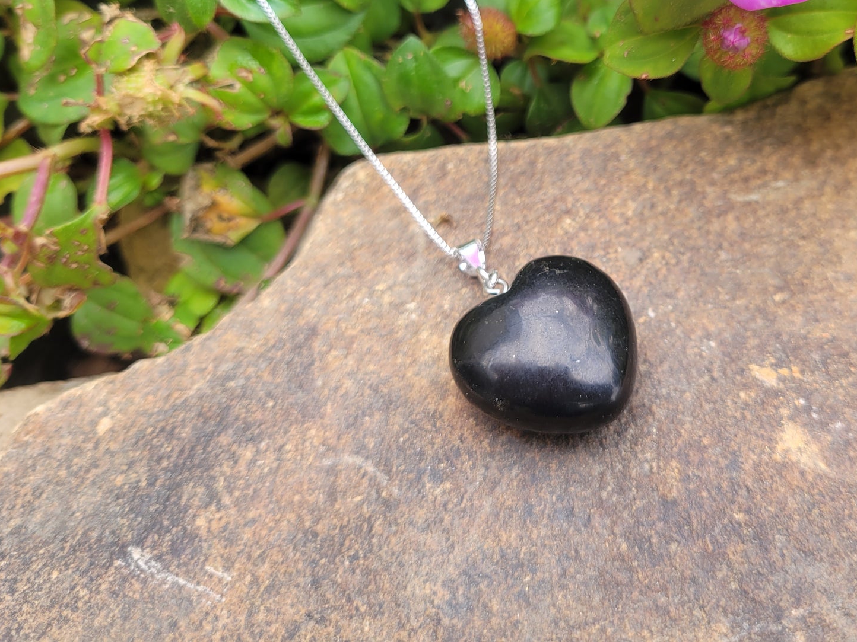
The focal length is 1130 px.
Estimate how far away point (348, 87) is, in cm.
23.1
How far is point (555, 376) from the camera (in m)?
0.182
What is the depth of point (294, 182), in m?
0.246
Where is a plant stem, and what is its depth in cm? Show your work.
Location: (298, 222)
Edges: (250, 300), (328, 145)
Size in pixels = sqrt((328 - 250)^2 + (300 - 145)^2) = 174 px
Physical size ≈ 3.7 cm
Distance from the camera = focal length * physical size / size in pixels = 1130 * 3.7 / 174 = 24.0 cm
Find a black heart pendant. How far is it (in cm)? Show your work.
Location: (549, 348)
Edges: (456, 381), (632, 319)
Size in pixels = sqrt((632 - 456)^2 + (381 - 319)^2) = 187 px
Physical size ≈ 3.1 cm
Distance from the camera = focal length * physical size / size in pixels = 1130 * 3.1 / 187 = 18.7 cm
